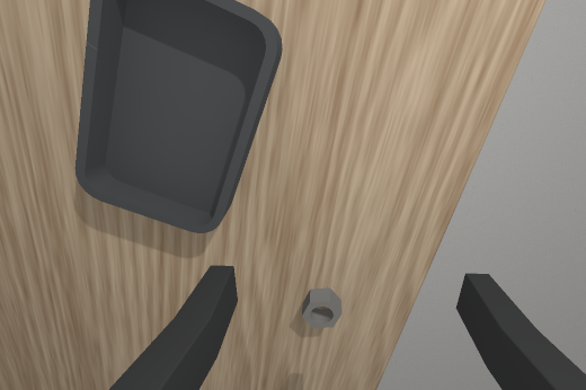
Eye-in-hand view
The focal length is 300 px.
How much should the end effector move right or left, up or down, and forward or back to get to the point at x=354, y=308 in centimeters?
1.5 centimeters right, 10.1 centimeters down and 9.1 centimeters forward, relative to the hand.
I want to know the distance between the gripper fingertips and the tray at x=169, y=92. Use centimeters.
approx 14.0 centimeters
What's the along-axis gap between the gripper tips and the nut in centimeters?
Still 8.6 centimeters.
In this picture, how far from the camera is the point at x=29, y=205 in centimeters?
Maybe 19.7 centimeters.
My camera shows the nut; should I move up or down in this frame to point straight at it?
It's down.
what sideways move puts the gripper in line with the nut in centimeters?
It comes to 1.1 centimeters left.
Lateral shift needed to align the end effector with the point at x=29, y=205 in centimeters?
Just about 20.4 centimeters left.
